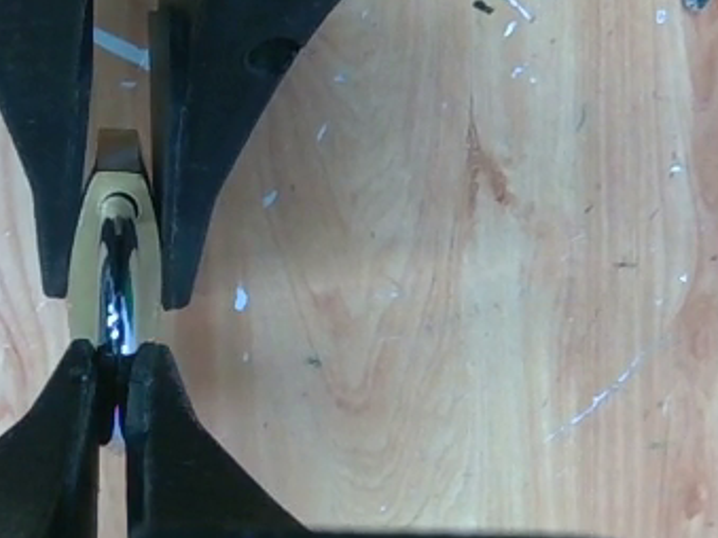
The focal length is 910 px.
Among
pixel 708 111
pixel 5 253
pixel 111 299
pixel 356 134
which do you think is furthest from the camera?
pixel 708 111

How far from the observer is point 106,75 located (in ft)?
0.703

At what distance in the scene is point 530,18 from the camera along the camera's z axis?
9.57 inches

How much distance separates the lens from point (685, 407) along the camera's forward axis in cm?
27.3

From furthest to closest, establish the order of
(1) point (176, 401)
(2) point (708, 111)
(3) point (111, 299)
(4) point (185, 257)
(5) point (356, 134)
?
(2) point (708, 111)
(5) point (356, 134)
(4) point (185, 257)
(3) point (111, 299)
(1) point (176, 401)

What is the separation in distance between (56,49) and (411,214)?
5.26 inches

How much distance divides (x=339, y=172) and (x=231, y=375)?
59 mm

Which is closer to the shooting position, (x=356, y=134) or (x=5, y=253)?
(x=5, y=253)

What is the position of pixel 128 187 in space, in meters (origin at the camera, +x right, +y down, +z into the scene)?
(-0.042, -0.015, 0.161)

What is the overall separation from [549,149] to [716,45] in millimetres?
51

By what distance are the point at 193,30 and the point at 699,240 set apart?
0.593 ft

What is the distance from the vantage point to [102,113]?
0.215 metres

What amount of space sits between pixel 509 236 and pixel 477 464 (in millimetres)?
62

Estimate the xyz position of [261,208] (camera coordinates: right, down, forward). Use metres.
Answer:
(-0.025, -0.015, 0.231)

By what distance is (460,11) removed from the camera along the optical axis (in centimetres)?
23.8

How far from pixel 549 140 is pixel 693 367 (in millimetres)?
76

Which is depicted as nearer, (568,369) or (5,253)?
(5,253)

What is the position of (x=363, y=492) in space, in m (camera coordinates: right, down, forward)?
(0.000, 0.060, 0.251)

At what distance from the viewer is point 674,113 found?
25.8 centimetres

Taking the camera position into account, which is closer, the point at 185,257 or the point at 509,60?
the point at 185,257

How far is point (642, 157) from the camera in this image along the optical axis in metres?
0.258

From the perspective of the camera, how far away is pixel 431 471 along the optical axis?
0.255 meters

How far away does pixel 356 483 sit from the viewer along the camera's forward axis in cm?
25.0
